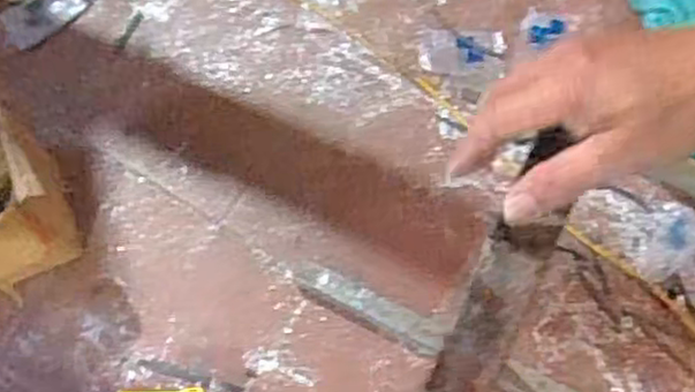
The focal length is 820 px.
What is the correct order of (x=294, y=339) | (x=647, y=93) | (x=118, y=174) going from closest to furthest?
(x=647, y=93), (x=294, y=339), (x=118, y=174)

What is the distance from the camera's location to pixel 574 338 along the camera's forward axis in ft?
4.24

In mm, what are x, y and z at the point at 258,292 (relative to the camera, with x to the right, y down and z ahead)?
(-149, 161, 1362)

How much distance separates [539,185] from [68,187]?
1175 mm

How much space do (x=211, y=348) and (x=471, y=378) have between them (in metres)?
0.93

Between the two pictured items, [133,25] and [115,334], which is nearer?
[115,334]

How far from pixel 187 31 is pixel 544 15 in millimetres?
666

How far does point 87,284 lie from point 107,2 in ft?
1.85

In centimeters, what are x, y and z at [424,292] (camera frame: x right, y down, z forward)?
(12.5, 15.7, 132.9)

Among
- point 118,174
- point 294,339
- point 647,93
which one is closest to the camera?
point 647,93

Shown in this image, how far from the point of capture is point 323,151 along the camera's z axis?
4.756ft

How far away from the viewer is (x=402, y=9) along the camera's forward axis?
1532 millimetres

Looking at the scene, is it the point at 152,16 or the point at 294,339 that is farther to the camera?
the point at 152,16

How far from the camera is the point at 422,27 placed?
1.52m

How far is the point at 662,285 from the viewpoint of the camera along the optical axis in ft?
4.30

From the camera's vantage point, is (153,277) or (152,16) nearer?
(153,277)

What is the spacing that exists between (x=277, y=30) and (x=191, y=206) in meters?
0.38

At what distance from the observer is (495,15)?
1520 mm

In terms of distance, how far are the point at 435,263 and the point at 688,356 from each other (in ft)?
1.36

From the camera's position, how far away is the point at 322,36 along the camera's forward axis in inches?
59.89

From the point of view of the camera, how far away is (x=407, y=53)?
1.50 meters

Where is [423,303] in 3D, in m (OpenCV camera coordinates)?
(0.122, 0.174, 1.317)

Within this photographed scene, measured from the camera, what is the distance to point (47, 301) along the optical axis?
4.542 ft
